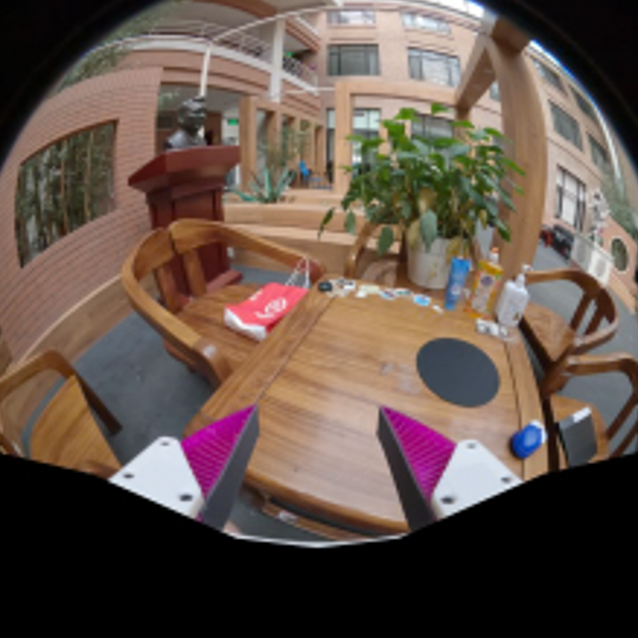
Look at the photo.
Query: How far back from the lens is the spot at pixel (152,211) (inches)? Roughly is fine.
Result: 51 in
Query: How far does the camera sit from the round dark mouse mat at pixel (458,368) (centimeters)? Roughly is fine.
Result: 50 cm
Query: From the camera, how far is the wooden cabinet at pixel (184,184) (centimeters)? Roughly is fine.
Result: 121 cm
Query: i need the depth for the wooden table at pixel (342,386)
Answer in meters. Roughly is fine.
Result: 0.47 m
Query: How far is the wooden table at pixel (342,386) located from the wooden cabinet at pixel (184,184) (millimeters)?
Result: 1452 mm
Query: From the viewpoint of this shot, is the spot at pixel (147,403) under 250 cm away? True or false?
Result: true
